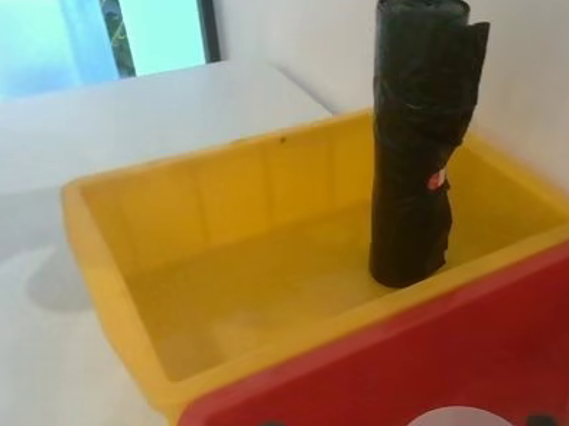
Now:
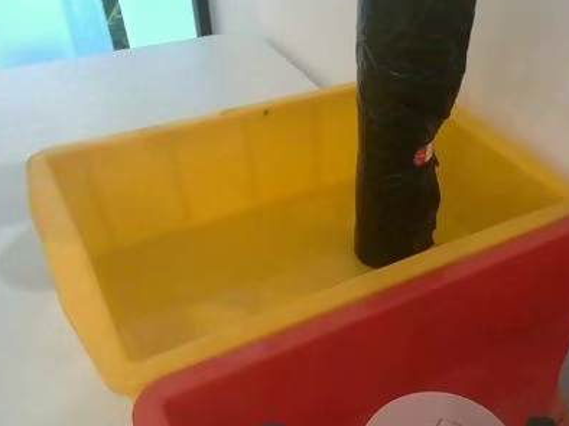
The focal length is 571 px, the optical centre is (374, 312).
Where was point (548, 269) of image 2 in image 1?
[557, 287]
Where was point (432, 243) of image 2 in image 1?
[444, 262]
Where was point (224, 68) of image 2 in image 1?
[236, 93]
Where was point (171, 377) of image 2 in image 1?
[210, 396]
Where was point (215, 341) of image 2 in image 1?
[250, 361]
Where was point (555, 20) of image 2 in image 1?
[559, 52]
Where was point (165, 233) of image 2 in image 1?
[187, 255]
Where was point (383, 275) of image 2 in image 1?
[400, 297]
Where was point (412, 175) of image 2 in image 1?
[425, 199]
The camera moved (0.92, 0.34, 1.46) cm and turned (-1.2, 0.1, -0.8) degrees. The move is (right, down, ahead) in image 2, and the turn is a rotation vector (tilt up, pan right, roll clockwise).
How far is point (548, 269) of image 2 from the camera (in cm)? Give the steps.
In image 1: (557, 287)
Lens distortion: small
Corrected for the turn = (557, 287) rotated by (1.2, -0.1, 0.8) degrees = (557, 278)
Parallax in x = 557 - 548 = 9 px, too small to triangulate
Estimated depth ≈ 27.6 cm
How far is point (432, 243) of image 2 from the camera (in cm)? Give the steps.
In image 1: (444, 262)
Lens distortion: small
Corrected for the turn = (444, 262) rotated by (1.2, -0.1, 0.8) degrees = (444, 251)
Parallax in x = 444 - 432 = 12 px
Pixels from centre = 444 - 374 = 70 px
Depth = (focal length * move right - pixels from centre * move ahead) / parallax = (571 * 0.92 - 70 * 1.46) / 12 = (525.32 - 102.2) / 12 = 423.12 / 12 = 35.3 cm
